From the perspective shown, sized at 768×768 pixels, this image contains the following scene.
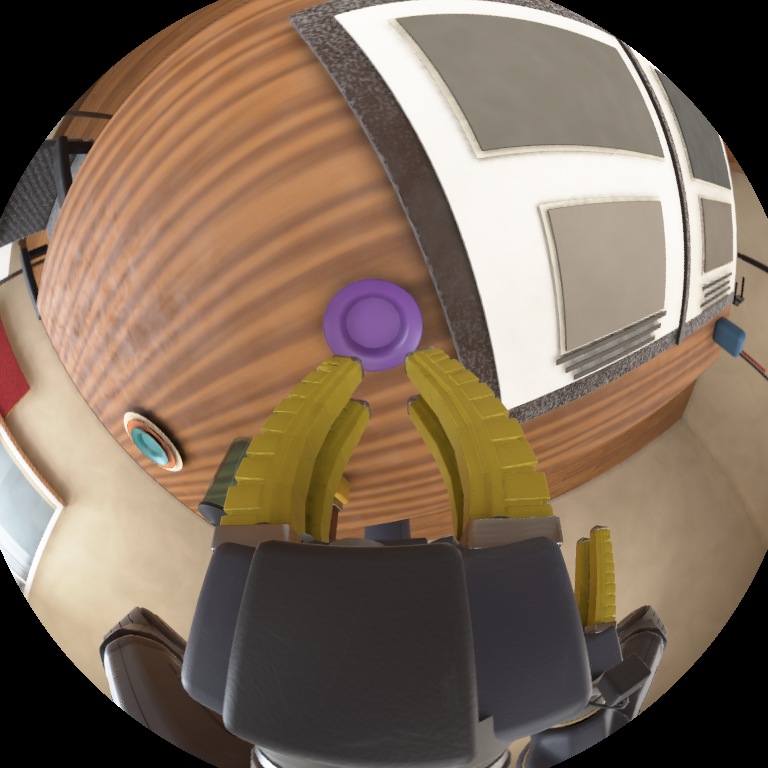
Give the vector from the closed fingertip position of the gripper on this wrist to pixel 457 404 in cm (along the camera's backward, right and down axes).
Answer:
(5.3, 2.7, 0.5)

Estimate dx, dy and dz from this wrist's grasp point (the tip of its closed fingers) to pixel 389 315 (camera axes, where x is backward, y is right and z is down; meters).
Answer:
(-0.103, 0.004, -0.072)

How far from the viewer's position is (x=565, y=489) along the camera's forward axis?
1963 mm

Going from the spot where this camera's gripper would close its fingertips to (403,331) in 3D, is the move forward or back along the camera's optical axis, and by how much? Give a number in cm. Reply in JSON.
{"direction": "forward", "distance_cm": 10.7}

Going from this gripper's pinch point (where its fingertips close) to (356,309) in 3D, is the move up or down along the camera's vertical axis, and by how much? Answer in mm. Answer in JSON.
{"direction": "up", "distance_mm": 78}

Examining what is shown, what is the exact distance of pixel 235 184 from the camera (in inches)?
6.50

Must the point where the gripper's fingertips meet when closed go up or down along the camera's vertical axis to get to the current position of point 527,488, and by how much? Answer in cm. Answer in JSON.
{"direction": "down", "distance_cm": 2.6}

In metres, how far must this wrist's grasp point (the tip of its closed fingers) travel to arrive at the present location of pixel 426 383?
0.04

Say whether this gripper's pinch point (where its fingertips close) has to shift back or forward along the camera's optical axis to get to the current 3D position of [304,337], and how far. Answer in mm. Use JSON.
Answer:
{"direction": "forward", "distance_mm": 120}

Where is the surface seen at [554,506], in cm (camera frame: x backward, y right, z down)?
(-197.9, 176.9, 127.1)

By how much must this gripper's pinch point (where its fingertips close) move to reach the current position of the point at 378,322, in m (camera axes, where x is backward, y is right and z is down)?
(-0.107, -0.007, -0.066)

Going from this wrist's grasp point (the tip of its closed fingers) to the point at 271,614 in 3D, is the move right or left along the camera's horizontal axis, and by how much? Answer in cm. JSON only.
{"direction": "left", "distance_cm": 1.6}

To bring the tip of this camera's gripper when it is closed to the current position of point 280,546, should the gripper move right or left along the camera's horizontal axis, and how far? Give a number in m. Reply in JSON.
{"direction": "left", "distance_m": 0.017}

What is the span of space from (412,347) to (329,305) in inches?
3.70

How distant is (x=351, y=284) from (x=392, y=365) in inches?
3.78

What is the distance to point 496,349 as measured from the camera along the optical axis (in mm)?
248

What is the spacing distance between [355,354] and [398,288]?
0.272 feet

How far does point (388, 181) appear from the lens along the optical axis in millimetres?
179

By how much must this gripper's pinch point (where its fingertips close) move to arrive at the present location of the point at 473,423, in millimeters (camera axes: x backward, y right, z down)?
(64, 30, 11)

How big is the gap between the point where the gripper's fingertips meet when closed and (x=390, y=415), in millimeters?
188
